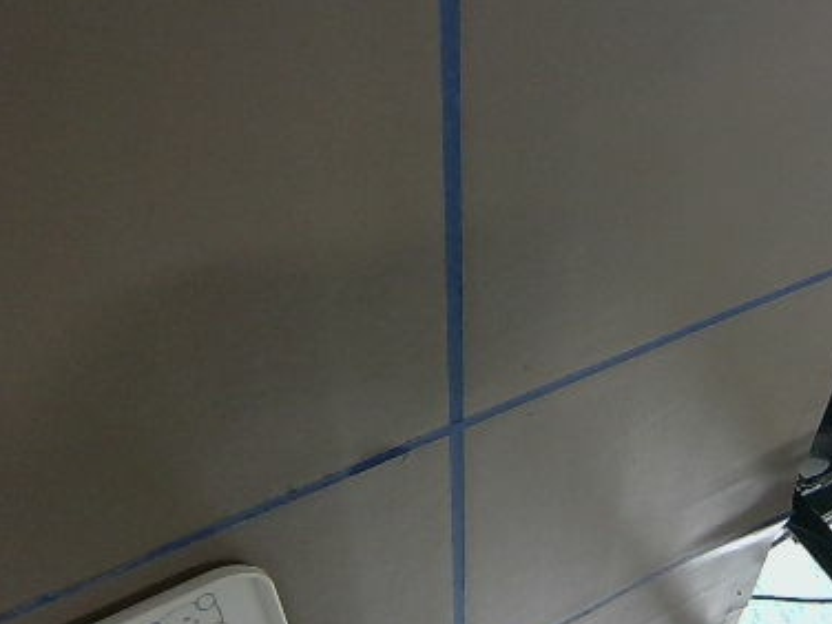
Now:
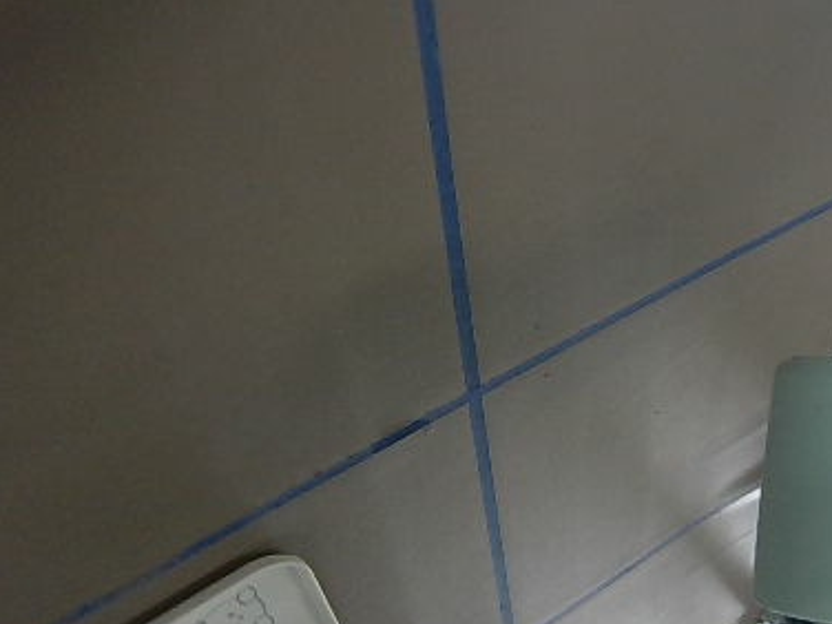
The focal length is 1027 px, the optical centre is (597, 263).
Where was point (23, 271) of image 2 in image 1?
[26, 268]
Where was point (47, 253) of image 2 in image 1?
[52, 254]
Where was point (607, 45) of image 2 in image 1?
[622, 103]
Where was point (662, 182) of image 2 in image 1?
[661, 238]
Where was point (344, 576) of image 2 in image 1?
[303, 592]
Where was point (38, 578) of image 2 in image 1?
[2, 567]
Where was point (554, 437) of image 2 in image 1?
[527, 475]
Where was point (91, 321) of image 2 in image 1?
[87, 323]
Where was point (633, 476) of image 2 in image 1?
[602, 520]
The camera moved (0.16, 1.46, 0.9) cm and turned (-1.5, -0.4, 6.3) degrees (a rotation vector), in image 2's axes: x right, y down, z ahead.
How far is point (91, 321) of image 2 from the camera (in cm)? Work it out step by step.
Same point in image 1: (87, 323)
Lens distortion: small
With the camera's turn undone = (87, 323) rotated by (1.5, 0.4, -6.3) degrees = (105, 351)
Shift in y = 351 − 321 = 30 px
Pixels from centre = 351 − 263 = 88 px
Depth = (focal length × move down − pixels from centre × move ahead) / shift = (1027 × 1.46 − 88 × 0.9) / 30 = (1499.42 − 79.2) / 30 = 1420.22 / 30 = 47.3 cm
